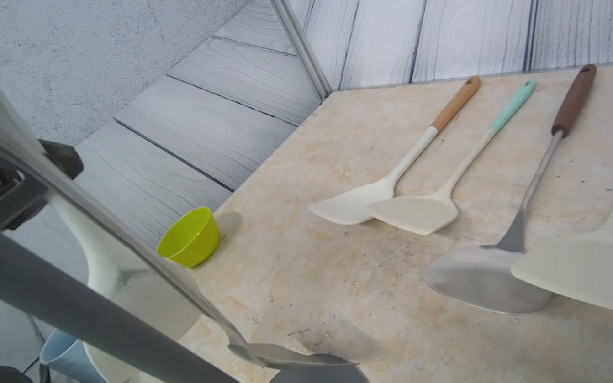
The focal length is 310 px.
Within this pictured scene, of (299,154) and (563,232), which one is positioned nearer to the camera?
(563,232)

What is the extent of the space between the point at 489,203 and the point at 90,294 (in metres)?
0.338

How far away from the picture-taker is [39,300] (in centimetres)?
12.8

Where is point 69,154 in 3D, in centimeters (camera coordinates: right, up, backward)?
(-14.0, 1.9, -21.1)

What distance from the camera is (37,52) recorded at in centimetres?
57.7

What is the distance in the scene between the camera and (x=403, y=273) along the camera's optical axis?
31.0 centimetres

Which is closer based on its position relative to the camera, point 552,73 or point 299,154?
point 552,73

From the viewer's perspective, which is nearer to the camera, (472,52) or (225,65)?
(472,52)

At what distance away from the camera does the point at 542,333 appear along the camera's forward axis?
0.201 m

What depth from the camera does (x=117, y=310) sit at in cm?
14.8

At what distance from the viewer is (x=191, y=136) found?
70.8 cm

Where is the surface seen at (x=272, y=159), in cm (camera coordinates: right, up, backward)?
(-7.0, 6.2, -70.4)

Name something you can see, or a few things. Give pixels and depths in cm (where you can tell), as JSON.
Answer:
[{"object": "thin metal utensil", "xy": [184, 285]}, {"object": "light blue cup", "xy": [65, 362], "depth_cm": 40.1}]

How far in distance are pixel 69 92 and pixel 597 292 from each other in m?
0.753

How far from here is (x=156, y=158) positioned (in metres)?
0.681

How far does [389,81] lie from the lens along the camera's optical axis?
2.226ft

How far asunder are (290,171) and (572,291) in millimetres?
491

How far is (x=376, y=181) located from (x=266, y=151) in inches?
15.76
